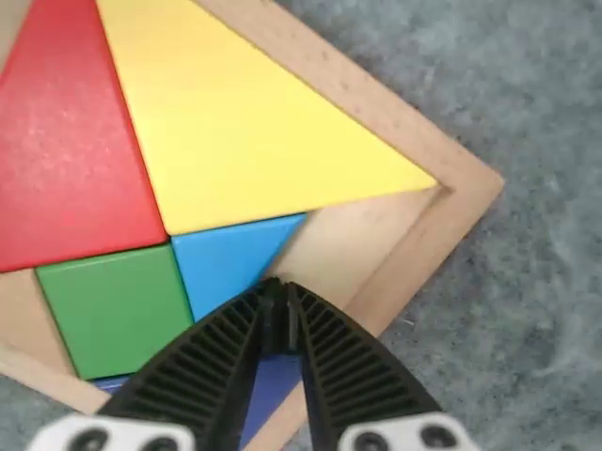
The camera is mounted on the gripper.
Input: Depth estimate for the spot at pixel [306, 227], please. Measure in cm. No need to be exact.
Output: 12
Input: How far off is the spot at pixel [529, 170] from the spot at pixel [306, 227]? Measure in cm. No need to be exact.
Output: 6
Input: What's the camera's distance to the spot at pixel [393, 133]? Measure in cm. No need to be exact.
Output: 11
Input: Depth of the spot at pixel [198, 252] from the viewer? Measure in cm. No need to be exact.
Output: 11
Input: In this picture, how far from the camera is the spot at pixel [546, 203]? Measure in cm. No need to be exact.
Output: 12
Input: distance camera the spot at pixel [457, 183]
Measure in cm. No need to be exact.
Output: 11
Input: Please tell me the depth of the spot at pixel [152, 277] as seen from the camera. Measure in cm. No need to be exact.
Output: 11
